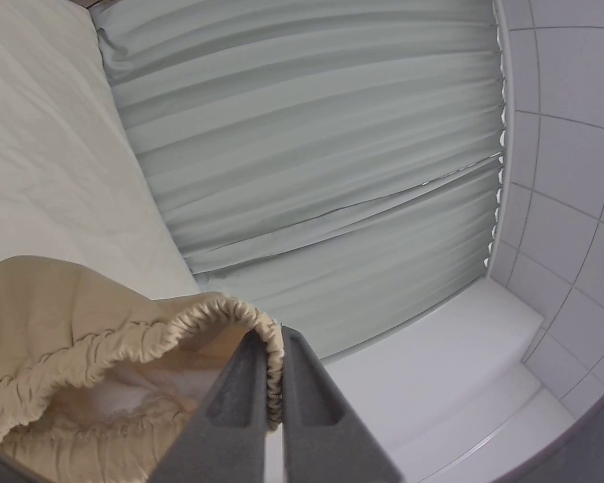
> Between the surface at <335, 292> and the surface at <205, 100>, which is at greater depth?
The surface at <335, 292>.
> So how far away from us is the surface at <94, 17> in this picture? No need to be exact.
55 cm.
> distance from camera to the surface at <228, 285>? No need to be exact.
147 cm.
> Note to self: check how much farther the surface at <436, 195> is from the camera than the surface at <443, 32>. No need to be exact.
55 cm.
